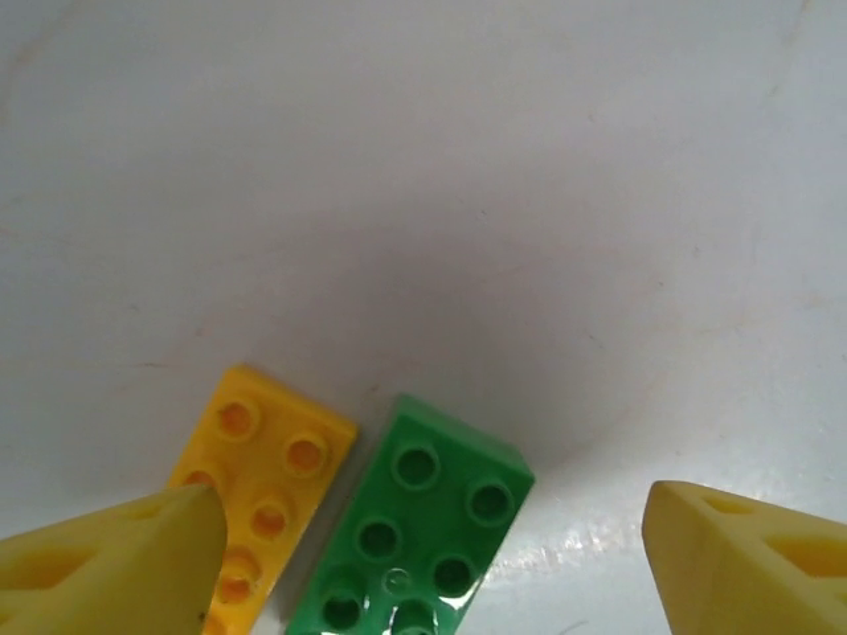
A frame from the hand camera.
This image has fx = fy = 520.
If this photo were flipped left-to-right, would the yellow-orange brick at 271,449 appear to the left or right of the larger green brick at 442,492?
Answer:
right
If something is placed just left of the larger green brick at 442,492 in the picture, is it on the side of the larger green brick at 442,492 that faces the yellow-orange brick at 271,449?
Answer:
yes
